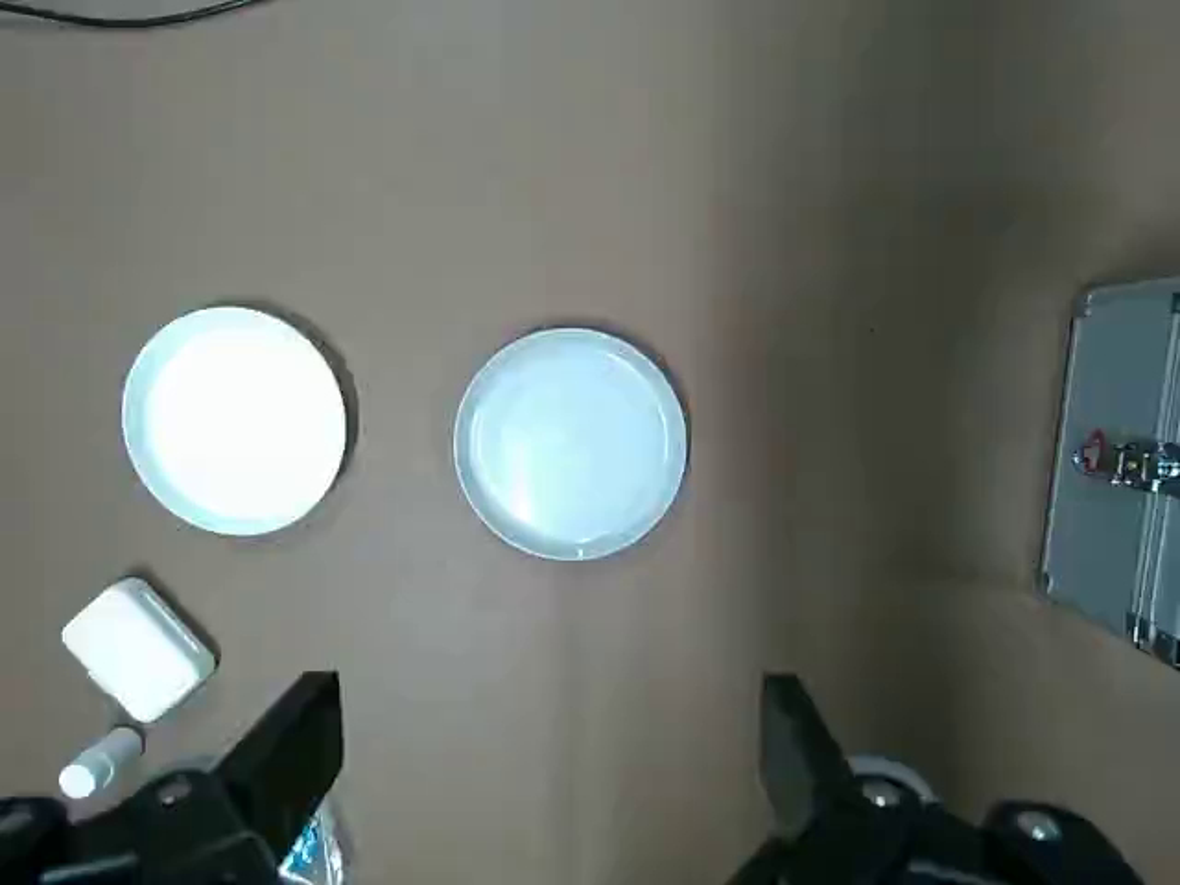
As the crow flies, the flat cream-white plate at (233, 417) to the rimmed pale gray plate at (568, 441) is 27.3cm.
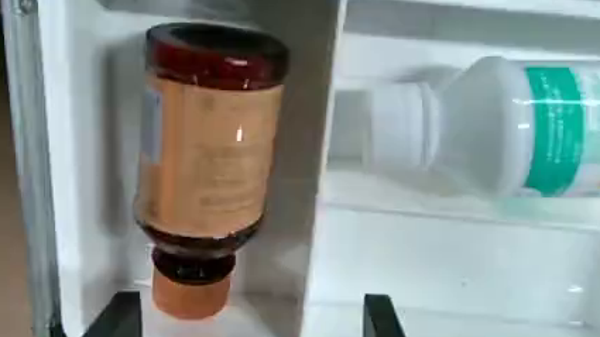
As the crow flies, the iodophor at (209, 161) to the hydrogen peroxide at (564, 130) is 10.1cm.
